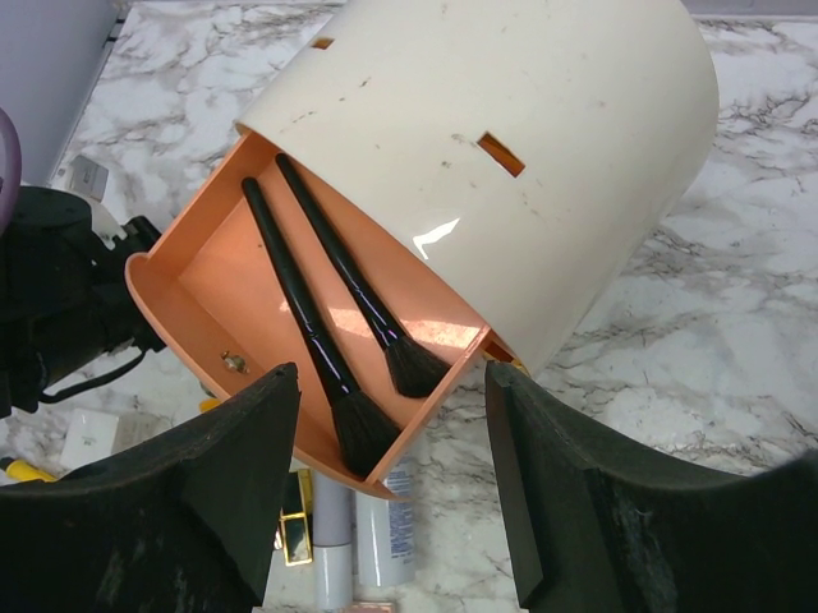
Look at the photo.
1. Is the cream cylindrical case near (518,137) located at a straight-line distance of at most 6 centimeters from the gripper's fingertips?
No
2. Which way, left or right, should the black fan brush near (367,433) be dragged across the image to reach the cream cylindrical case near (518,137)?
Right
